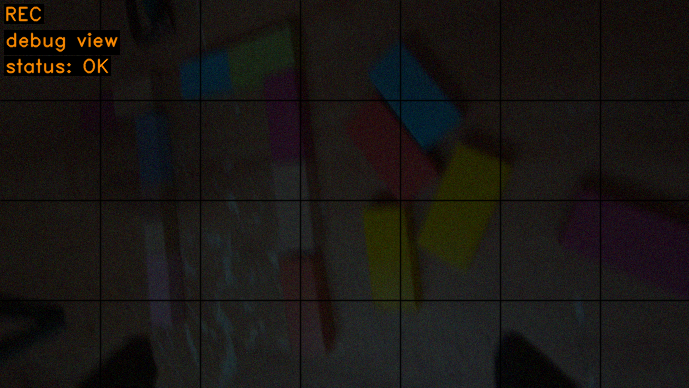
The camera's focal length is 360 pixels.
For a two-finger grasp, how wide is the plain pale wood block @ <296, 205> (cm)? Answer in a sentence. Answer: From the image, the width of the plain pale wood block @ <296, 205> is estimated at 3.3 cm.
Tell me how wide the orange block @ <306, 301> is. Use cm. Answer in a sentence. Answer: Side to side, the width of the orange block @ <306, 301> is about 3.3 cm.
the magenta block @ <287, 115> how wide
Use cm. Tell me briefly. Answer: In reality, the magenta block @ <287, 115> is 3.2 cm wide.
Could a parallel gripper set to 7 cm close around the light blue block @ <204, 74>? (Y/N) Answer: Y
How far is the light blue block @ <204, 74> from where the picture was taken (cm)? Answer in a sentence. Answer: The camera's distance to the light blue block @ <204, 74> comes out to 30.1 cm.
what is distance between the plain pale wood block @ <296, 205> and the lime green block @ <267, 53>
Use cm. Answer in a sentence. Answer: The distance from the plain pale wood block @ <296, 205> to the lime green block @ <267, 53> is 10.5 cm.
